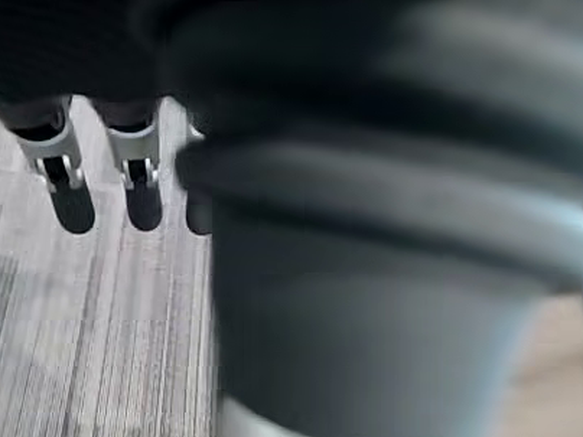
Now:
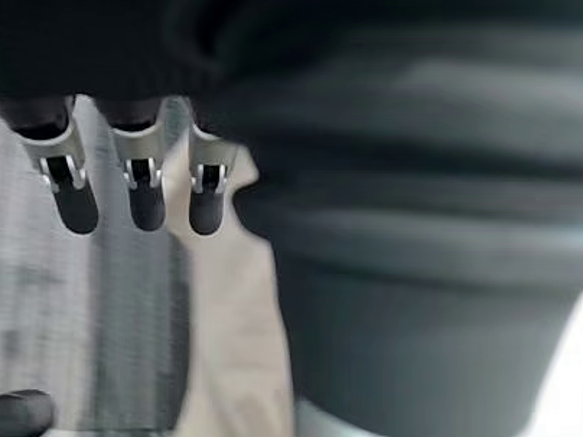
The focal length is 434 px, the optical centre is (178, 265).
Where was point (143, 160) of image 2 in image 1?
on the gripper
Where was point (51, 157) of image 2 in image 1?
on the gripper
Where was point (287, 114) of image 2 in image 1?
on the gripper
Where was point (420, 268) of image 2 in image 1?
on the gripper
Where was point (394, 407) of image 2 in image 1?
on the gripper
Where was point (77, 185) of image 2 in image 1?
on the gripper
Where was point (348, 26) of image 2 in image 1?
on the gripper
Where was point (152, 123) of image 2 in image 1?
on the gripper
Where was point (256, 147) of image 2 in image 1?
on the gripper
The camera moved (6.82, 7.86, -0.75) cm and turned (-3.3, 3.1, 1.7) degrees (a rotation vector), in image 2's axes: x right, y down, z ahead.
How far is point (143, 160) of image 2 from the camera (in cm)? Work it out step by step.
In image 1: it moves with the camera, so can't triangulate
Estimated depth: about 15.3 cm
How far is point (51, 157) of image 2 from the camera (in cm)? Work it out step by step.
In image 1: it moves with the camera, so can't triangulate
Estimated depth: about 13.5 cm
